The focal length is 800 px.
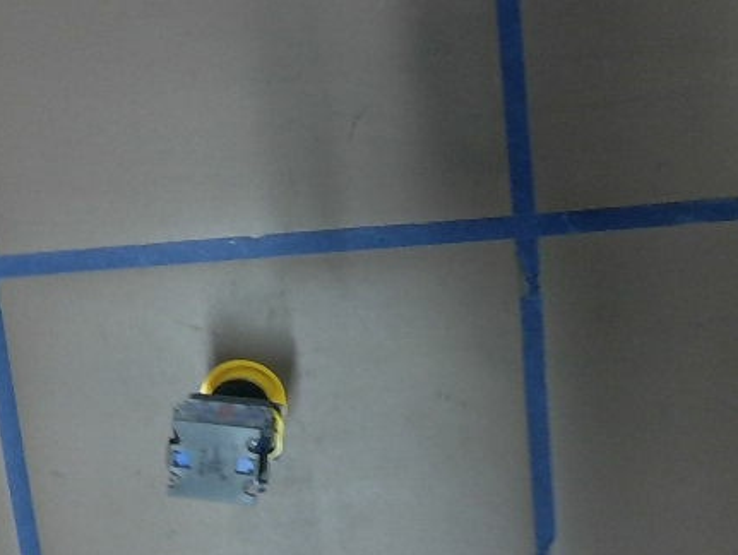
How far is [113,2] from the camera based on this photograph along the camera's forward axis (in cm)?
33.8

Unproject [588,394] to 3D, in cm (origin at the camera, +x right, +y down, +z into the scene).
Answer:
(9.9, 5.3, 36.2)

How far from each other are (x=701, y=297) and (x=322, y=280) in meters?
0.167

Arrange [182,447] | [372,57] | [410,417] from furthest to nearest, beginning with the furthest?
[410,417] → [372,57] → [182,447]

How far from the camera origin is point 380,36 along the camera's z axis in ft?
1.112

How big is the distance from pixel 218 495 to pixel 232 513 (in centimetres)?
6.0

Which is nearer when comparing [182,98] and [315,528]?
[182,98]

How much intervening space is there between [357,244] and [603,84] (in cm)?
12.4

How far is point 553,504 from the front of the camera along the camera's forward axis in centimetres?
36.9

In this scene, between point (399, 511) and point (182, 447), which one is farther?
point (399, 511)

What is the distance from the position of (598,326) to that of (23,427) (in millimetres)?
267

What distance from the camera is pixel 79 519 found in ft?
1.227

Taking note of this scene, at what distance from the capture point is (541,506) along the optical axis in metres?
0.369

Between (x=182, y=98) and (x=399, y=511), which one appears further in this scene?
(x=399, y=511)

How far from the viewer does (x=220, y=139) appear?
0.347 metres

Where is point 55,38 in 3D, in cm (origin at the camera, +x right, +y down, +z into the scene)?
(-13.3, -10.1, 34.1)

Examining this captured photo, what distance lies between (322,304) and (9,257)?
142 millimetres

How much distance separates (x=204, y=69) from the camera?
13.47 inches

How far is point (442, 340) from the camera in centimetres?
35.8

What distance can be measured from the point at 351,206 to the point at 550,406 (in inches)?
5.02

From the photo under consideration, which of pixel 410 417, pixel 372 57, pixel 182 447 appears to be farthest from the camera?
pixel 410 417

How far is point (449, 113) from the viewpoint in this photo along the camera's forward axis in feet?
1.128

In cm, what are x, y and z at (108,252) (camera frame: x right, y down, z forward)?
(-11.6, -1.1, 35.5)
